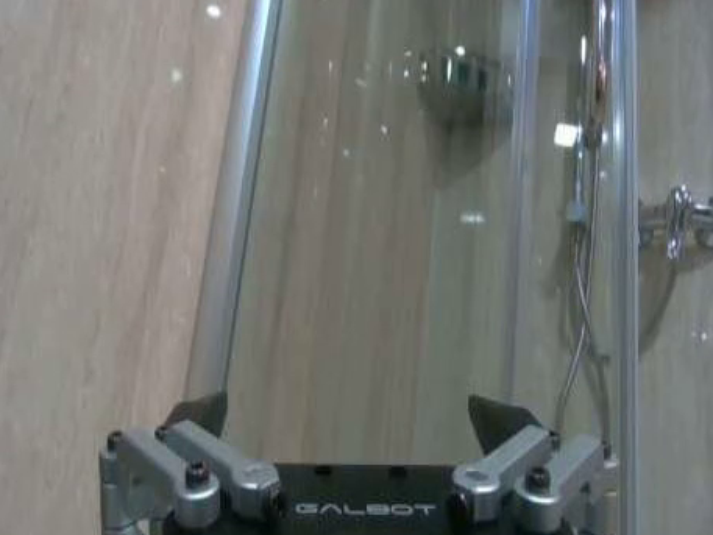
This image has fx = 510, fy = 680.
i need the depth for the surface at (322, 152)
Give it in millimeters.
793 millimeters.
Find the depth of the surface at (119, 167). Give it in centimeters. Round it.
54 centimeters.
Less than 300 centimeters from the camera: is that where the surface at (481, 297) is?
Yep.
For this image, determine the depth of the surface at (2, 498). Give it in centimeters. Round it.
44 centimeters.
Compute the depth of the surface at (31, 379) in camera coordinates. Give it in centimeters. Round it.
47 centimeters.
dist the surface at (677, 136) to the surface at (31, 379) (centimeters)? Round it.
137 centimeters.
